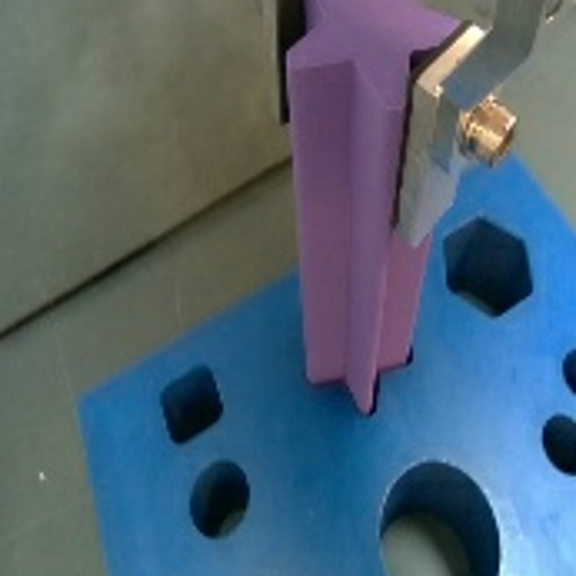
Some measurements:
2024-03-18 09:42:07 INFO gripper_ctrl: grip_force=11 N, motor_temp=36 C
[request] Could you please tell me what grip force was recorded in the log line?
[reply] The recorded grip force was 11 N.
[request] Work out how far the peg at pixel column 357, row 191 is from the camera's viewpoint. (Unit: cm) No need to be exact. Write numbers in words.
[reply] Fourteen centimetres.
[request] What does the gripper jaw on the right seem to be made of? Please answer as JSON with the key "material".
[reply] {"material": "metal"}
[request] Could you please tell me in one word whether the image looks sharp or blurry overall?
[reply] Blurry
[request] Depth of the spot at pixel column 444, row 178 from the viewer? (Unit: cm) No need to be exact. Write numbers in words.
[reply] Twelve centimetres.
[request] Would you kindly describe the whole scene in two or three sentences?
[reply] A gripper with metal jaws holds a tall purple piece with a star-shaped cross-section, its lower end at a blue board. The board has several holes of different shapes, including round ones and a hexagonal one. It rests on a dull grey-green surface, with a flat grey panel at the upper left.
